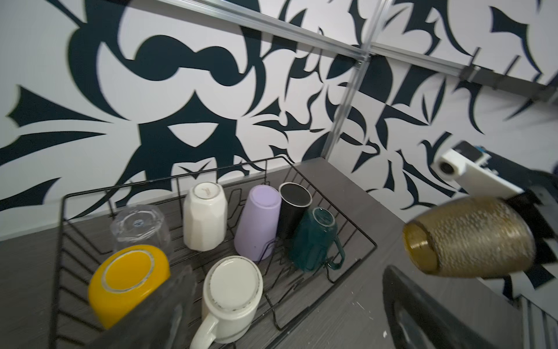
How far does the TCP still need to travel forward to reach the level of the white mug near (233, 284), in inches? I'd say 4.4 in.
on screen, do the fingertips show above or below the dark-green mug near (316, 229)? The fingertips appear below the dark-green mug near (316, 229) in the picture.
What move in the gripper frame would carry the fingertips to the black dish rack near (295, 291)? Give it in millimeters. It's 23 mm to the right, 304 mm down and 186 mm forward.
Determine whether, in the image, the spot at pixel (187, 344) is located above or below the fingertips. The spot at pixel (187, 344) appears below the fingertips in the image.
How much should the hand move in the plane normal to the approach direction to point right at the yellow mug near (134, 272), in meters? To center the yellow mug near (134, 272) on the tool axis, the gripper moves 0.180 m to the left and 0.122 m down.
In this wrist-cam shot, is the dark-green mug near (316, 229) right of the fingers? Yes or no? yes
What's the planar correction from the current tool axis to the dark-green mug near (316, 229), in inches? Aligning the claw with the dark-green mug near (316, 229) in the gripper's own frame takes 2.4 in to the right and 6.7 in down.
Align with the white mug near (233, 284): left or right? It's left for the white mug near (233, 284).
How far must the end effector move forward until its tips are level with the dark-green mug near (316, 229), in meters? The dark-green mug near (316, 229): 0.212 m.
